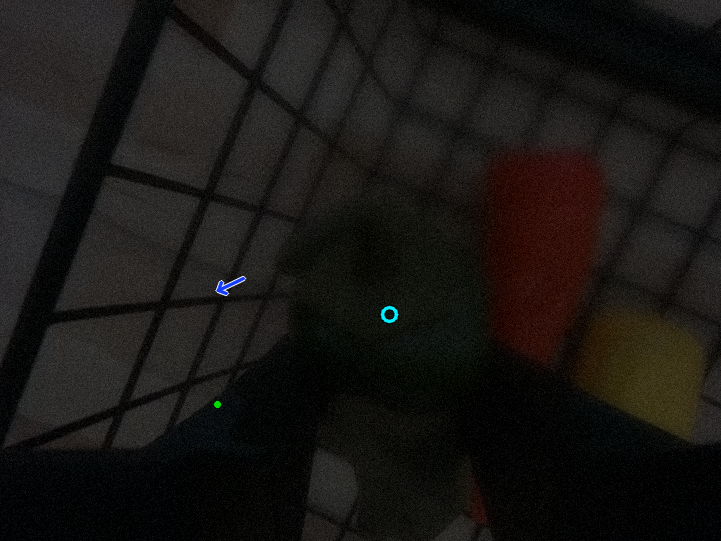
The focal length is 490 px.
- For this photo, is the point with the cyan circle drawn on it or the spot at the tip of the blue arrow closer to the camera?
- The point with the cyan circle drawn on it
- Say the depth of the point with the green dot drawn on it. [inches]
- 2.7 inches
